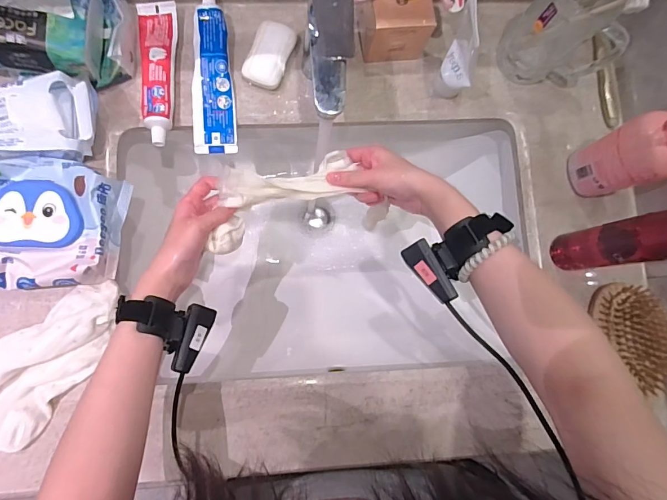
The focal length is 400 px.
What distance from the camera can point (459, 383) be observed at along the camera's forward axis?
0.488 meters

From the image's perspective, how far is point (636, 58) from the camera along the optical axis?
0.536m

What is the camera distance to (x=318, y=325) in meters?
0.599

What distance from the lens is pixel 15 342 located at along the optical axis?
0.407 meters

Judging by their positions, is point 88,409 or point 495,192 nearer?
point 88,409

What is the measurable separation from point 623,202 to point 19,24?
2.428 feet

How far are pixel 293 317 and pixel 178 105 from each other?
0.334 m

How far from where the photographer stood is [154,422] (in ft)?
1.423

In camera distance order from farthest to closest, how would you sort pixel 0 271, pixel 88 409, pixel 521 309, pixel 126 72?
1. pixel 126 72
2. pixel 0 271
3. pixel 521 309
4. pixel 88 409

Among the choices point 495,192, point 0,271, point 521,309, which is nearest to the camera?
point 521,309

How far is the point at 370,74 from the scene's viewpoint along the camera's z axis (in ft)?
1.714

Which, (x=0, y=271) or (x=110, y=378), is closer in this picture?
(x=110, y=378)

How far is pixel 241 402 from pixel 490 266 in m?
0.305

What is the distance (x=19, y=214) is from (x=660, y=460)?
1.897 ft

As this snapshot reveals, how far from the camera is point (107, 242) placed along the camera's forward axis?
1.367 feet

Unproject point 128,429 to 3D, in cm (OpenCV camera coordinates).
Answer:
(-16.8, 14.7, 31.7)

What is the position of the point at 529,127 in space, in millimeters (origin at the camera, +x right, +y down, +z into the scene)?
(254, -160, 541)

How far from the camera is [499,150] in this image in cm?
59.1

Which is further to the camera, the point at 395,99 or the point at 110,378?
the point at 395,99

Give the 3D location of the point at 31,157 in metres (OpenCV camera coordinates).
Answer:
(-0.339, -0.103, 0.427)

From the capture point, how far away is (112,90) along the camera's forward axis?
47.5 cm

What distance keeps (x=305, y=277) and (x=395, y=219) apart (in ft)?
0.596

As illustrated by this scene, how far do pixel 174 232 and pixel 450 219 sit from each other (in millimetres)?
275
